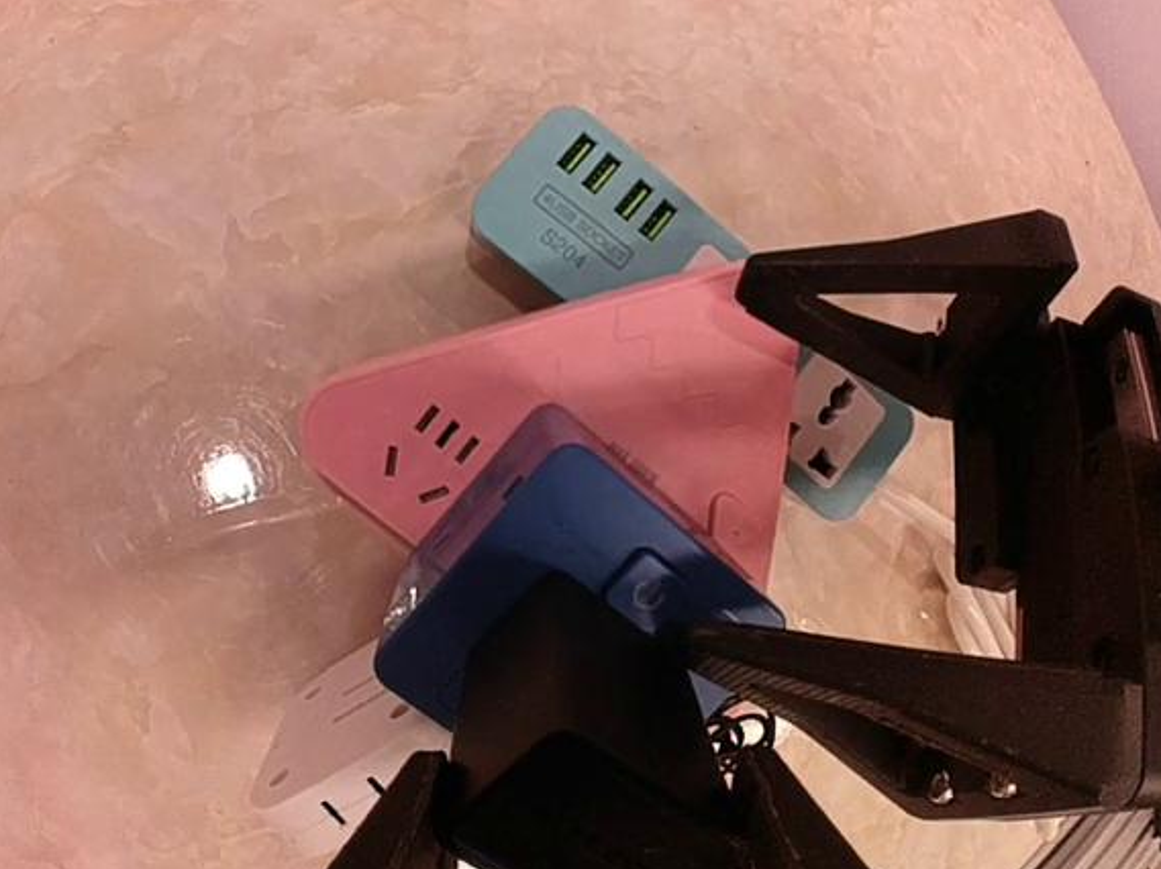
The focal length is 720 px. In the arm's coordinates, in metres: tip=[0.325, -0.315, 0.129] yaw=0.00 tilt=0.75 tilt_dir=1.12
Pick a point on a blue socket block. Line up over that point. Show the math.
Blue socket block: pixel (553, 502)
Spot straight below the gripper: (590, 780)
Gap right in the image ≈ 0.003 m
Gap up in the image ≈ 0.042 m
Image right, in the arm's axes = (cos(yaw), sin(yaw)) = (cos(0.00), sin(0.00)) = (1.000, 0.000)
Image up, in the arm's axes = (-sin(yaw), cos(yaw)) = (0.000, 1.000)
Move = gap right × image right + gap up × image up = 0.003 × (1.000, 0.000) + 0.042 × (0.000, 1.000) = (0.003, 0.042) m
Target = tip + move = (0.325, -0.315) + (0.003, 0.042) = (0.328, -0.273) m
Length of the move = √(0.003² + 0.042²) = 0.042 m
Lined up before the move (within 0.02 m)? 0.042 ≥ 0.02, so no
